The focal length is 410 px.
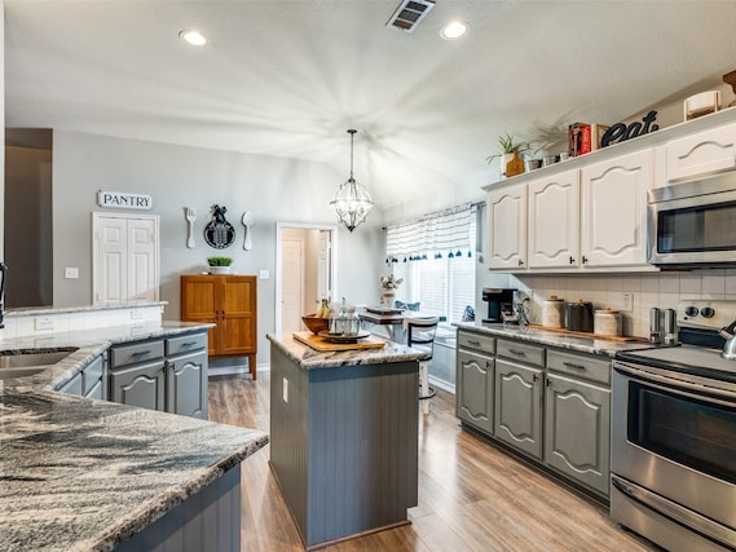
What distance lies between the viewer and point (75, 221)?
15.0 ft

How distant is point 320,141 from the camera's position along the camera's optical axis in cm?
486

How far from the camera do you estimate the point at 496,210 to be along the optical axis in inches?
140

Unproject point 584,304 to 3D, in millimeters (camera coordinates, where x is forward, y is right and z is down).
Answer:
(3040, 1584, 209)

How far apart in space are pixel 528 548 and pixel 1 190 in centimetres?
376

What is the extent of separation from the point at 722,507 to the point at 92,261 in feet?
18.5

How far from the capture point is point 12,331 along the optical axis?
2.44 m

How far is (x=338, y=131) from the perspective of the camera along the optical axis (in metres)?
4.46

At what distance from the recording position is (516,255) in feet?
11.0

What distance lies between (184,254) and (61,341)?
9.53ft

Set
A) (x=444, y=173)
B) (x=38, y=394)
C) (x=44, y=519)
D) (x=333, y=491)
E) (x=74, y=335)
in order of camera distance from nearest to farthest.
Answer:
(x=44, y=519) → (x=38, y=394) → (x=333, y=491) → (x=74, y=335) → (x=444, y=173)

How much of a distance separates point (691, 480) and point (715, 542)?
9.3 inches

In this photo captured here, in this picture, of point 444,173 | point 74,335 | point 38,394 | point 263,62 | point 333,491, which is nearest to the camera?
point 38,394

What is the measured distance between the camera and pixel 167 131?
15.1 ft

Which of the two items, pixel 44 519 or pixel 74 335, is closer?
pixel 44 519

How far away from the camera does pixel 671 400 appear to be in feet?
6.36

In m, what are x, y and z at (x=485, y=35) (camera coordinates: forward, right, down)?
(2.58, 0.74, -1.51)

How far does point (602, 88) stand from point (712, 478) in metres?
2.30

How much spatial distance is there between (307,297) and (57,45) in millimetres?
4986

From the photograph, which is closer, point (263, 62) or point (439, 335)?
point (263, 62)

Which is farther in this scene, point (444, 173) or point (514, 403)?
point (444, 173)

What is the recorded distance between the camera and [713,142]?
6.94ft

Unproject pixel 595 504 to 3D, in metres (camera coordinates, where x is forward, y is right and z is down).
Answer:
(2.37, 1.30, 1.31)
